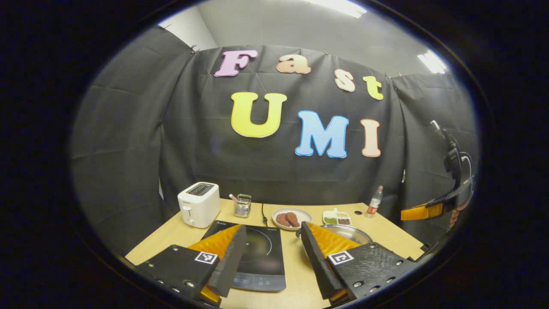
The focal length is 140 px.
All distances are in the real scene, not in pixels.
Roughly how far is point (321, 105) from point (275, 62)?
483 mm

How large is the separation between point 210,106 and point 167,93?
43.9 centimetres

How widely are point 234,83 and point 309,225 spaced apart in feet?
3.094

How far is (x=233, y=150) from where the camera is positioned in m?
0.822

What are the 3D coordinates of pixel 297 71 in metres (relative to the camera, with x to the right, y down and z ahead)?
(0.162, -0.678, 0.761)

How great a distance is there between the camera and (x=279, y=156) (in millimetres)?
843

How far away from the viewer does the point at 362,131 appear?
0.850 m

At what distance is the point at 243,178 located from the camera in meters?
0.850

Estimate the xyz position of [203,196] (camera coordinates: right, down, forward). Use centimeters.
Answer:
(-29.4, 18.5, 49.4)

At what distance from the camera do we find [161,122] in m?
0.720

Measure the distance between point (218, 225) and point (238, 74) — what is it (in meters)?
1.001

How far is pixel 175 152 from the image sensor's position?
2.603ft

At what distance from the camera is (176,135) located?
0.778 m

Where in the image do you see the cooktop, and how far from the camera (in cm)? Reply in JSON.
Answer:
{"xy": [252, 253], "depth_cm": 34.6}

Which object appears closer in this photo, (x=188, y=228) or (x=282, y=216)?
(x=188, y=228)

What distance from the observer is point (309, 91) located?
2.594 ft

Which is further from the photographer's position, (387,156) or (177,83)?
(387,156)

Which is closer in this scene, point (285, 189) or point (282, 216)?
point (282, 216)
